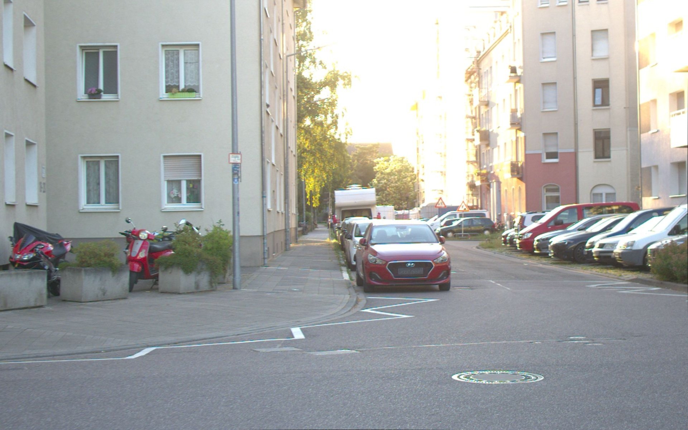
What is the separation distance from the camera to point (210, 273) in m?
23.2

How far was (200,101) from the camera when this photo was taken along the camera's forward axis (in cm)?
3447

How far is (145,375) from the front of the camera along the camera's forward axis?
12659 mm

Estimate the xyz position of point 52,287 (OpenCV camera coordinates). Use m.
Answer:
(-4.64, 1.23, 19.72)

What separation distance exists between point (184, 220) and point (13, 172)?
10641mm

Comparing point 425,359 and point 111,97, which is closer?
point 425,359

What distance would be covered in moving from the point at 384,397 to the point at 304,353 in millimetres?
5047

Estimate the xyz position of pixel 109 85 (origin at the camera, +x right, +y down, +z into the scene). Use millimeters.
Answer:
(-6562, -3511, 34697)

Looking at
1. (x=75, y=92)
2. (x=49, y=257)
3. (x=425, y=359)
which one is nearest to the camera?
(x=425, y=359)

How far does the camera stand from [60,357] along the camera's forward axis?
1542 cm

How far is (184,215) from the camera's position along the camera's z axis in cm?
3446

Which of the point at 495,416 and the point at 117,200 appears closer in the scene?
the point at 495,416

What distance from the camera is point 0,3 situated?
22.8 meters

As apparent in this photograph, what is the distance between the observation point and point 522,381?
10.9 m

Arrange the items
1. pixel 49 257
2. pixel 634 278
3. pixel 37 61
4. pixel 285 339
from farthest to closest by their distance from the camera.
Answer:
pixel 634 278 → pixel 37 61 → pixel 49 257 → pixel 285 339

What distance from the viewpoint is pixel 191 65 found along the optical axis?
114ft

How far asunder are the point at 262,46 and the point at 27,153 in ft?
34.4

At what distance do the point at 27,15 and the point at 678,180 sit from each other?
104ft

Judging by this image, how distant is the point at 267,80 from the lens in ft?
113

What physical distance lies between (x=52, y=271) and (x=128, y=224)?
13233mm

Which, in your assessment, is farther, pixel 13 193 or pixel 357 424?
pixel 13 193

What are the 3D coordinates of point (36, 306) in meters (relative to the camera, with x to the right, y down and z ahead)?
(-4.84, 1.51, 19.43)

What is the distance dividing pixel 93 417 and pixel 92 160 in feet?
84.6
